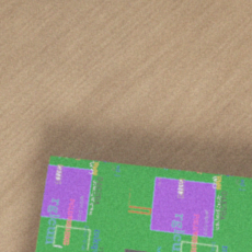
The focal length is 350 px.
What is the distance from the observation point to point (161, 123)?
0.30 m

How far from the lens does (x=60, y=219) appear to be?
0.824ft

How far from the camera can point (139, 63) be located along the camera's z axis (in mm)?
316

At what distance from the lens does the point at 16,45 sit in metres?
0.32
